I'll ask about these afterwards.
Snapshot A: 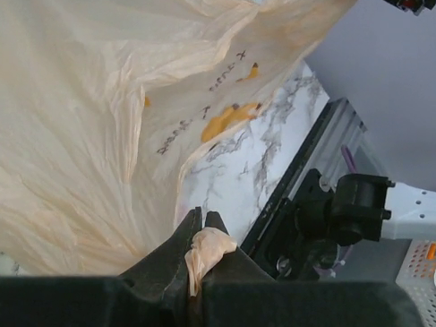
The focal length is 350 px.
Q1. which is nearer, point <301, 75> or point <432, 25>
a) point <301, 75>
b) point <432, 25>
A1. b

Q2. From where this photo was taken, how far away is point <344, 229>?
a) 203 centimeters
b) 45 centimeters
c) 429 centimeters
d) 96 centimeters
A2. b

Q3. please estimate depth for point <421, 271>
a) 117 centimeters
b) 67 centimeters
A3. b

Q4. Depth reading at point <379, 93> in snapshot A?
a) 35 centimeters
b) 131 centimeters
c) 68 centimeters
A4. c

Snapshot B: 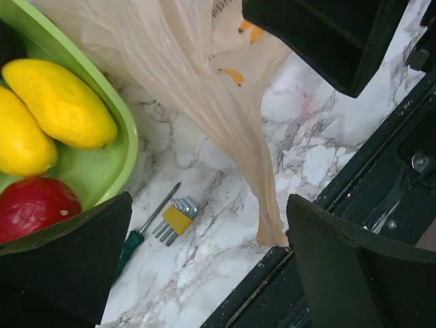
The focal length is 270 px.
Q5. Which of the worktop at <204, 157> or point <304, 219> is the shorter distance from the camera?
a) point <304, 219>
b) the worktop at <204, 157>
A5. a

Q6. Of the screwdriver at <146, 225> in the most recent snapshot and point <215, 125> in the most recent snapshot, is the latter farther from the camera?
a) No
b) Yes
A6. a

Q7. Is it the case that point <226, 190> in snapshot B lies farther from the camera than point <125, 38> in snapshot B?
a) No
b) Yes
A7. b

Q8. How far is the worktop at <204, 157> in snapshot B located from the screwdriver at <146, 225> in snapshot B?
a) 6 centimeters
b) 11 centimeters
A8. b

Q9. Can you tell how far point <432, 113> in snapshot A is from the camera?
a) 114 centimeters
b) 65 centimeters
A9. b

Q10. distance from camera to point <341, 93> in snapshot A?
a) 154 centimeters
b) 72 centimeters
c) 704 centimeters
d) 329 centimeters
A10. b

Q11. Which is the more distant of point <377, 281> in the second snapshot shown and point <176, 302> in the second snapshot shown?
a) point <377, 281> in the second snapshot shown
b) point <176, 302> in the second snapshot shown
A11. b

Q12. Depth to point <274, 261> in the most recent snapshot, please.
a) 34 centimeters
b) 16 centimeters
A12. a

